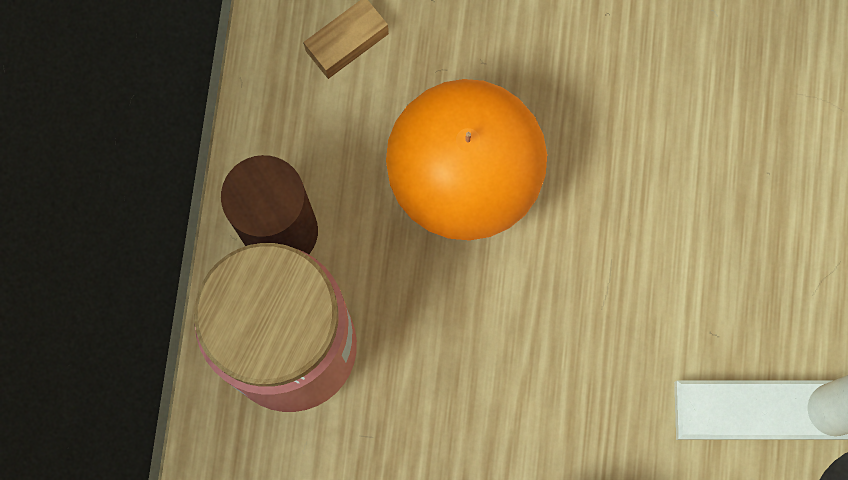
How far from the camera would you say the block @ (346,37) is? 77.6 cm.
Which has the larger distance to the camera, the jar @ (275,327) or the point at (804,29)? The point at (804,29).
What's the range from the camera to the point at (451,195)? 70.3 cm.
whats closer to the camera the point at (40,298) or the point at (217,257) The point at (217,257).
